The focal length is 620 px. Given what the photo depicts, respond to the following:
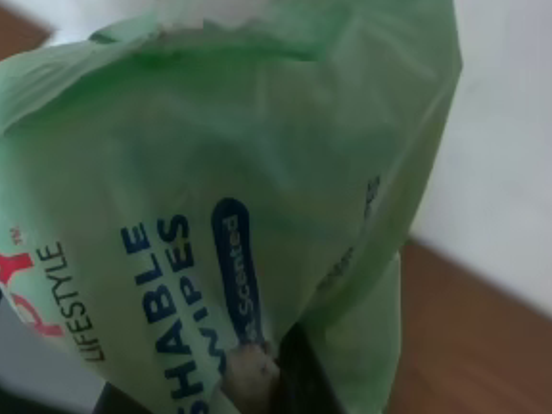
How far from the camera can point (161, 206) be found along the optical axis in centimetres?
7.0

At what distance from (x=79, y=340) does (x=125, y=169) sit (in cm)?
2.0

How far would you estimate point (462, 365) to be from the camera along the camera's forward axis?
264mm

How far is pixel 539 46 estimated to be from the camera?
7.13 inches

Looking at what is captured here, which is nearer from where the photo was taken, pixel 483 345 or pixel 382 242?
pixel 382 242

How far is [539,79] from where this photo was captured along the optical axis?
19.0 centimetres

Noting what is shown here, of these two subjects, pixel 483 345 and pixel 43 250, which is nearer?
pixel 43 250

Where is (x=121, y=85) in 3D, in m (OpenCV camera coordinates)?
(-0.018, -0.014, 0.070)

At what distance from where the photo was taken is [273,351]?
7.5 centimetres

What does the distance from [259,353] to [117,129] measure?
1.20 inches

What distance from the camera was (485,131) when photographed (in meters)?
0.213

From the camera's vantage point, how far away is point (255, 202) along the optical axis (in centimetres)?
7.5

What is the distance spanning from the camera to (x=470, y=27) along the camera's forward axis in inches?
7.15

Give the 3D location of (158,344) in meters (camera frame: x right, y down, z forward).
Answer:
(-0.013, 0.015, 0.069)

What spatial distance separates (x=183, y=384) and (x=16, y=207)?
0.089ft

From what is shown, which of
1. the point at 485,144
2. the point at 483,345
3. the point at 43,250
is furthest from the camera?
the point at 483,345

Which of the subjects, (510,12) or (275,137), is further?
(510,12)

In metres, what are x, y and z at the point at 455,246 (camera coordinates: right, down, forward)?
(0.073, 0.016, 0.272)

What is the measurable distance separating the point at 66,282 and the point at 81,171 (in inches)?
0.49

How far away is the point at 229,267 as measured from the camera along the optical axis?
7.3 centimetres

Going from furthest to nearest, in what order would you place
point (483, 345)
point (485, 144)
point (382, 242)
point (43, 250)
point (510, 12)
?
point (483, 345), point (485, 144), point (510, 12), point (382, 242), point (43, 250)
